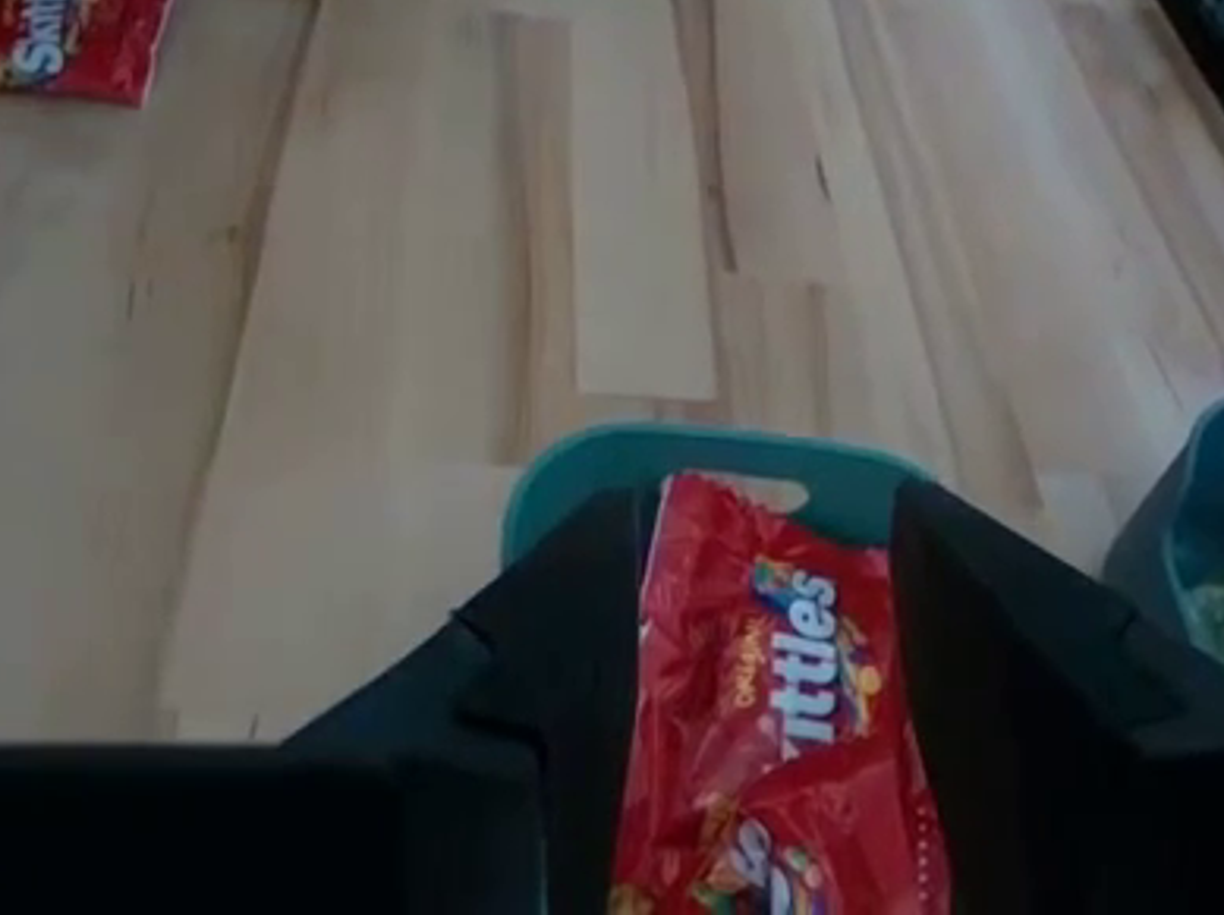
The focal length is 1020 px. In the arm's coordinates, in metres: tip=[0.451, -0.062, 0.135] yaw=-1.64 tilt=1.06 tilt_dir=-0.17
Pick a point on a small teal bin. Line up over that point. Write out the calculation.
Small teal bin: at (700, 457)
Going straight down, the gripper lands at: (575, 858)
Gap right in the picture ≈ 0.017 m
Gap up in the picture ≈ 0.069 m
Picture right, in the arm's axes = (cos(yaw), sin(yaw)) = (cos(-1.64), sin(-1.64)) = (-0.069, -0.998)
Picture up, in the arm's axes = (-sin(yaw), cos(yaw)) = (0.998, -0.069)
Move = gap right × picture right + gap up × picture up = 0.017 × (-0.069, -0.998) + 0.069 × (0.998, -0.069) = (0.068, -0.022) m
New position = tip + move = (0.451, -0.062) + (0.068, -0.022) = (0.519, -0.084) m
Length of the move = √(0.068² + (-0.022)²) = 0.071 m
Lined up before moving (within 0.02 m)? 0.071 ≥ 0.02, so no
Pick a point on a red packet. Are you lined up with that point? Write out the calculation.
Red packet: at (778, 680)
Going straight down, the gripper lands at: (575, 858)
Gap right in the picture ≈ 0.033 m
Gap up in the picture ≈ 0.023 m
Picture right, in the arm's axes = (cos(yaw), sin(yaw)) = (cos(-1.64), sin(-1.64)) = (-0.069, -0.998)
Picture up, in the arm's axes = (-sin(yaw), cos(yaw)) = (0.998, -0.069)
Move = gap right × picture right + gap up × picture up = 0.033 × (-0.069, -0.998) + 0.023 × (0.998, -0.069) = (0.021, -0.035) m
New position = tip + move = (0.451, -0.062) + (0.021, -0.035) = (0.472, -0.097) m
Length of the move = √(0.021² + (-0.035)²) = 0.041 m
Lined up (within 0.02 m)? 0.041 ≥ 0.02, so no
